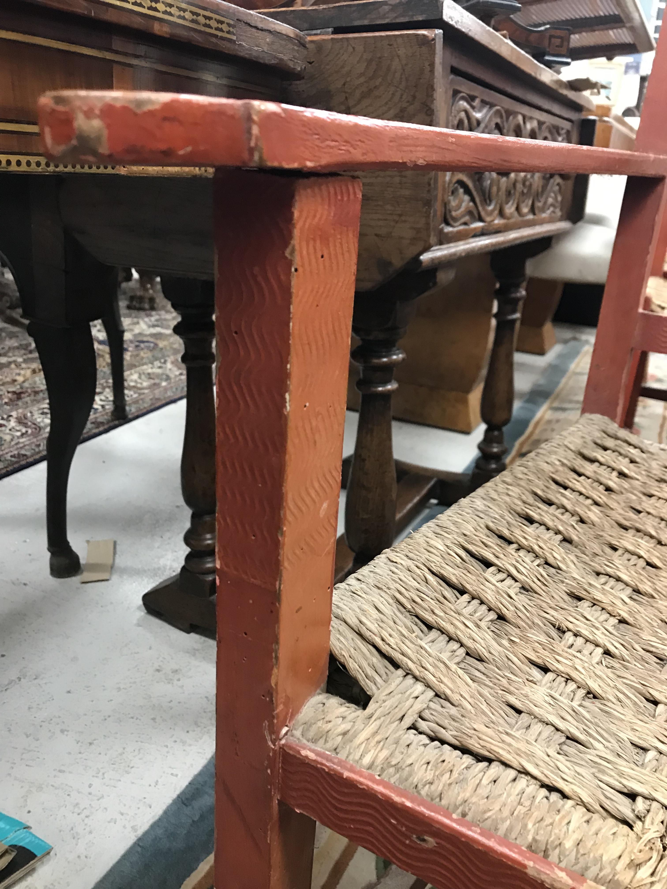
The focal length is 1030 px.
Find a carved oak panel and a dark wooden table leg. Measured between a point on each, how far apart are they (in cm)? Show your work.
Carved oak panel: at (493, 187), depth ≈ 146.0 cm
Dark wooden table leg: at (194, 462), depth ≈ 158.3 cm
Difference across the image ≈ 58.8 cm
Depth difference = 158.3 - 146.0 = 12.3 cm
Distance = √(difference across the image² + depth difference²) = √(58.8² + 12.3²) = 60.1 cm
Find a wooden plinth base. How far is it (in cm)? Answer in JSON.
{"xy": [180, 605], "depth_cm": 160.5}
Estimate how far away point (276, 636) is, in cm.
86.3
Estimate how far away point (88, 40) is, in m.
1.054
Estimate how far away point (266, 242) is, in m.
0.796
